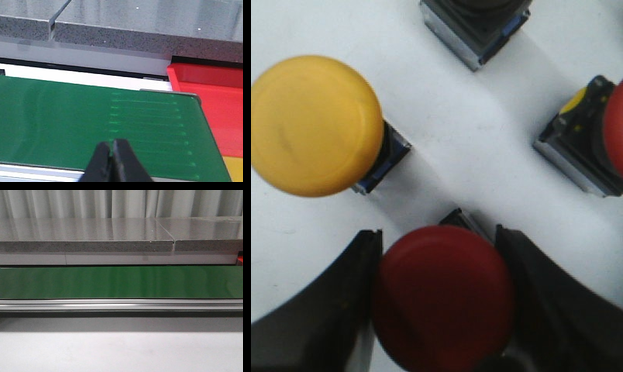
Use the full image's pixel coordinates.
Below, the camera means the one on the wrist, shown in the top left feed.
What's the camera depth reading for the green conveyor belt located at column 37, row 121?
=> approximately 29.6 centimetres
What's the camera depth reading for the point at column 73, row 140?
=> approximately 27.7 centimetres
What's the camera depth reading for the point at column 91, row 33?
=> approximately 50.7 centimetres
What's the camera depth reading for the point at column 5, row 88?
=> approximately 34.1 centimetres
